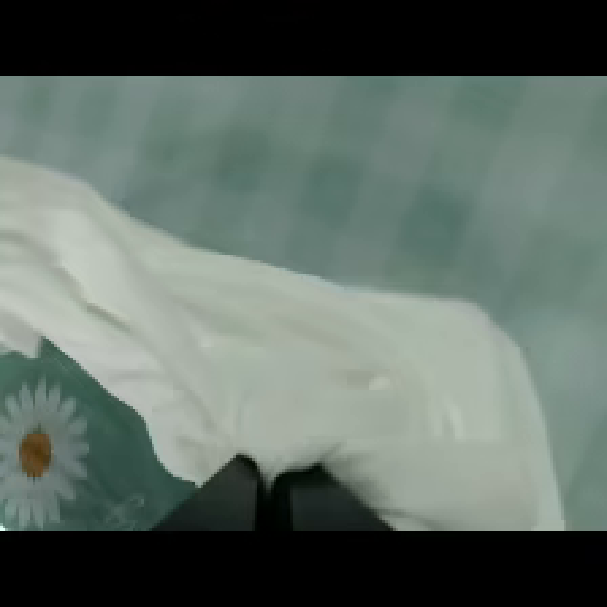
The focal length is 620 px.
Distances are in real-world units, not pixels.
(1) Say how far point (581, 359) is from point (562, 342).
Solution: 1.3 centimeters
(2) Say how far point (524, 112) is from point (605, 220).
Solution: 7.4 centimeters
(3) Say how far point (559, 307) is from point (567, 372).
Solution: 3.6 centimeters
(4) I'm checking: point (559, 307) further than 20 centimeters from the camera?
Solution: yep
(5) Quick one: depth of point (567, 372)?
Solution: 34.1 centimeters
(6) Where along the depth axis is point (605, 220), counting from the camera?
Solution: 33.3 centimeters
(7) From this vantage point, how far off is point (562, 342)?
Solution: 34.3 centimeters
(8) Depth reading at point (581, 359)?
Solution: 33.9 centimeters
